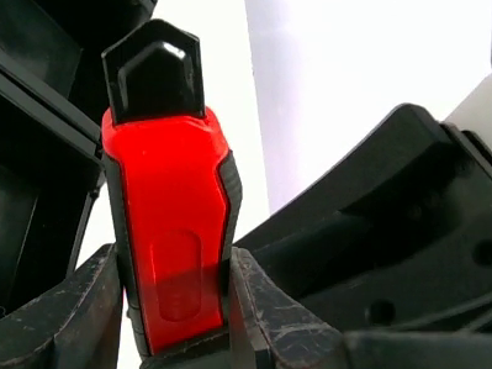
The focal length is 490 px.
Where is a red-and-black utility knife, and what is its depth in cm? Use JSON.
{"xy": [174, 186], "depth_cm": 11.2}
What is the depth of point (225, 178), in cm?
11.5
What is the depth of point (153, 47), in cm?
9.7
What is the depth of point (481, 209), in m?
0.14
